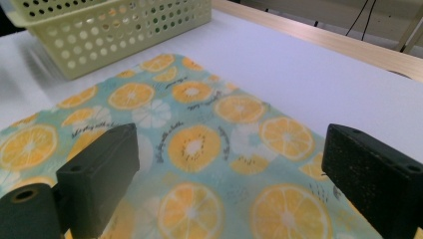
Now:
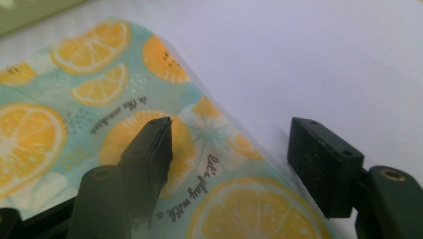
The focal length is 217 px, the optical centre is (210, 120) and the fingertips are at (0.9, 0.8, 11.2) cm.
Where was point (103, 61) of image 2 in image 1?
[164, 67]
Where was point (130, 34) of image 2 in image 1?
[175, 57]
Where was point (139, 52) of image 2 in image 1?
[181, 62]
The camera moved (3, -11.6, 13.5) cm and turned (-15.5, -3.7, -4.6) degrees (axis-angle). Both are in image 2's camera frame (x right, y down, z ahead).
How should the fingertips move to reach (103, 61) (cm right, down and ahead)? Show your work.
Same point in image 1: (164, 67)
Lens distortion: small
Without the rotation = (164, 67) rotated by (15.5, 3.7, 4.6) degrees = (181, -4)
Parallax in x = 181 - 103 = 78 px
Pixels from centre = 181 - 210 = -29 px
Depth = (focal length · move right - pixels from centre · move ahead) / parallax = (217 · 3 - (-29) · 13.5) / 78 = (651 - (-391.5)) / 78 = 1042.5 / 78 = 13.4 cm
Right of the camera = (x - centre x) · depth / focal length = (103 - 210) · 13.4 / 217 = -6.6 cm
Down from the camera = (y - centre y) · depth / focal length = (61 - 120) · 13.4 / 217 = -3.6 cm
Offset = (right, down, depth) - fingertips = (-6.6, -3.6, 13.4) - (0.9, 0.8, 11.2) = (-7.5, -4.4, 2.2) cm
Would closing now pinch that exact spot? no
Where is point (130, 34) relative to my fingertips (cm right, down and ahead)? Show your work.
Same point in image 1: (175, 57)
Lens distortion: small
Without the rotation = (175, 57) rotated by (15.5, 3.7, 4.6) degrees = (194, -16)
Parallax in x = 194 - 130 = 64 px
Pixels from centre = 194 - 210 = -16 px
Depth = (focal length · move right - pixels from centre · move ahead) / parallax = (217 · 3 - (-16) · 13.5) / 64 = (651 - (-216)) / 64 = 867 / 64 = 13.5 cm
Right of the camera = (x - centre x) · depth / focal length = (130 - 210) · 13.5 / 217 = -5.0 cm
Down from the camera = (y - centre y) · depth / focal length = (34 - 120) · 13.5 / 217 = -5.4 cm
Offset = (right, down, depth) - fingertips = (-5.0, -5.4, 13.5) - (0.9, 0.8, 11.2) = (-5.9, -6.2, 2.3) cm
Would closing now pinch that exact spot? no
